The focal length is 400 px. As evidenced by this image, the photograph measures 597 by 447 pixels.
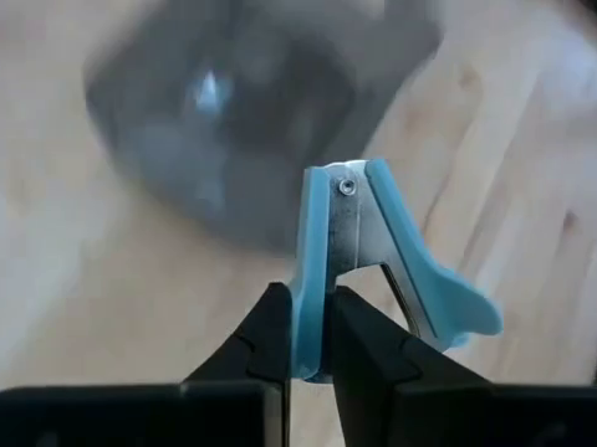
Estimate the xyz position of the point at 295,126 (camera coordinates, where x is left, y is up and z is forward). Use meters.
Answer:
(0.003, 0.070, 0.292)

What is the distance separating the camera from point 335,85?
12.32 inches

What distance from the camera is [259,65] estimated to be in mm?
287

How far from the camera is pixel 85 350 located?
0.213 m

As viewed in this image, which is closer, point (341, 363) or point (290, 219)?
point (341, 363)

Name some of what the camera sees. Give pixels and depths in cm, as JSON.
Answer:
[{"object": "riveted hinge", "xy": [346, 186], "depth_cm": 11.8}, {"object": "light blue stapler remover", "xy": [365, 248], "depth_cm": 11.4}]

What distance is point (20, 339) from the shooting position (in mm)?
200

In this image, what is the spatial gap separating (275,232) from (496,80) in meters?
0.278

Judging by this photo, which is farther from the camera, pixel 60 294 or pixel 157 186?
pixel 157 186

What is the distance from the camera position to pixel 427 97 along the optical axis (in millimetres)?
354

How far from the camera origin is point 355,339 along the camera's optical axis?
78mm

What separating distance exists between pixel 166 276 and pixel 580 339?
38.6 cm

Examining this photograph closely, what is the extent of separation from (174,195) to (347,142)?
5.41 inches

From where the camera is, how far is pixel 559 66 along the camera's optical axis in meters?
0.443

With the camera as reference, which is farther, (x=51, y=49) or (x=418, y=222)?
(x=418, y=222)

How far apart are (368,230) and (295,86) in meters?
0.210

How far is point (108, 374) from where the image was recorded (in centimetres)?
21.6

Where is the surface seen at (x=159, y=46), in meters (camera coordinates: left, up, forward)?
(0.091, 0.116, 0.257)
